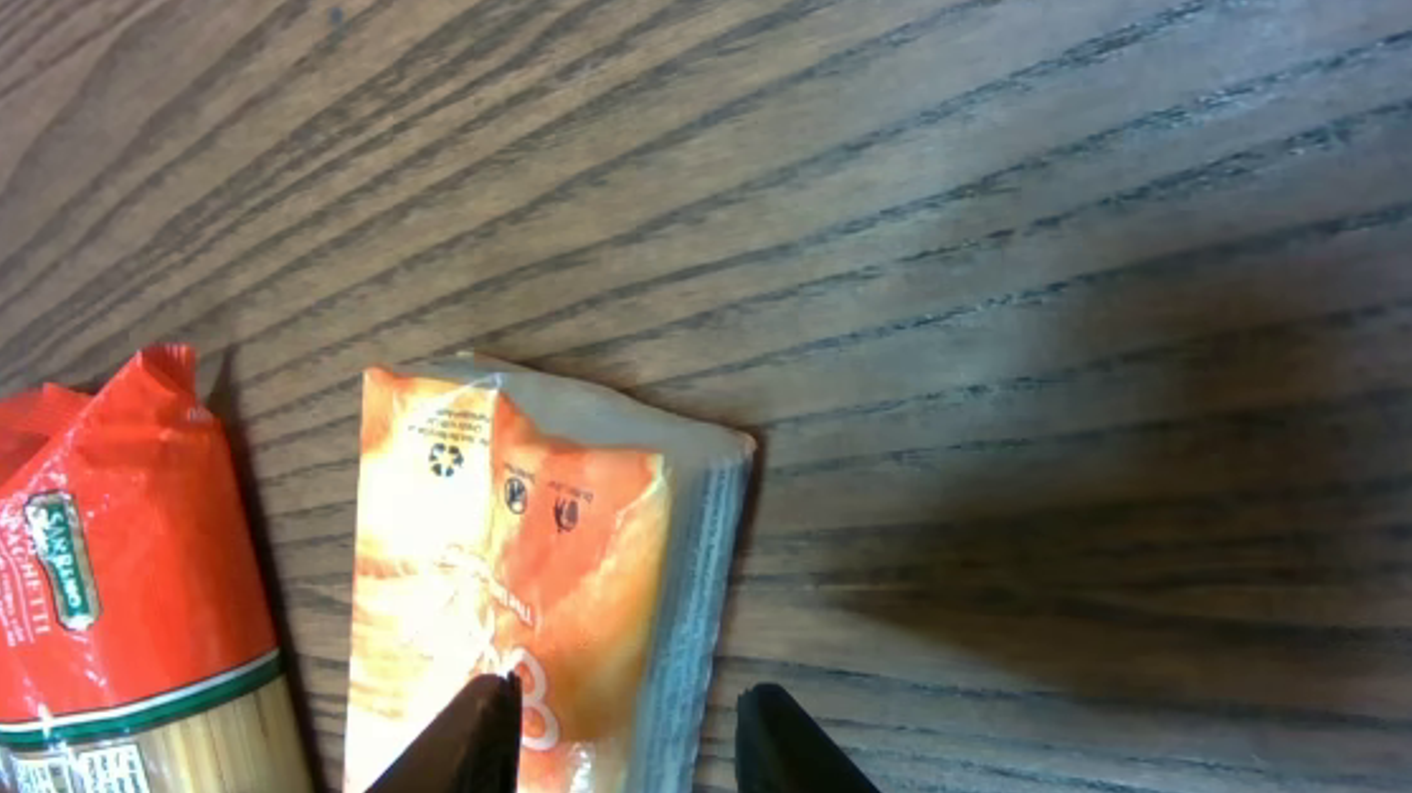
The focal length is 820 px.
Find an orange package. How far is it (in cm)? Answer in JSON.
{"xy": [543, 528], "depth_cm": 10.2}
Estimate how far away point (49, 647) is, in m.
0.15
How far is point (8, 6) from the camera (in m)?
0.19
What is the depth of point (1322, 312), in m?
0.08
